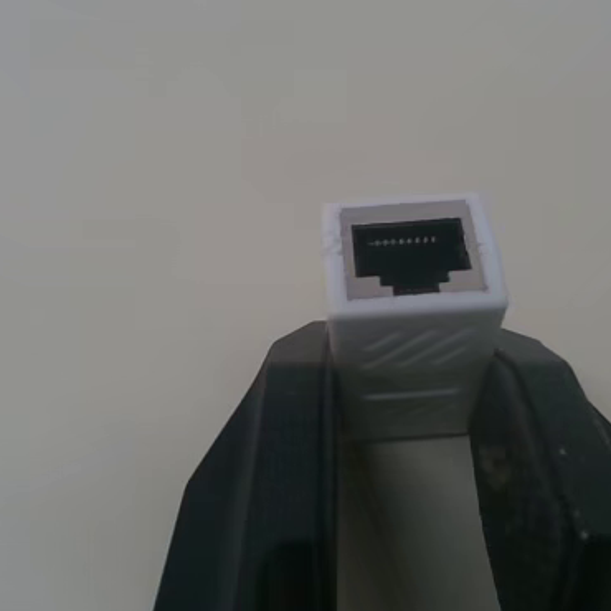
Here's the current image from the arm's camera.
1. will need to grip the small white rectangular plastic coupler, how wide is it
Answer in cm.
2.0
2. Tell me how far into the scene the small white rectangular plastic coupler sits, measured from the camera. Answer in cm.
7.9
